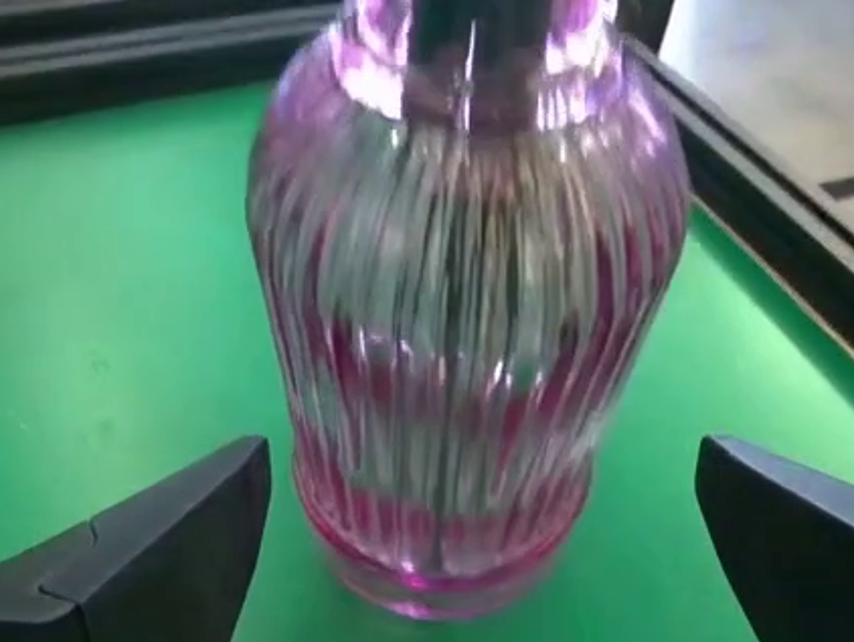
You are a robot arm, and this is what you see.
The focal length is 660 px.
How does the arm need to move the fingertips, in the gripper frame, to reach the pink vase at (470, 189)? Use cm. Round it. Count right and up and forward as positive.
-1, +5, -2
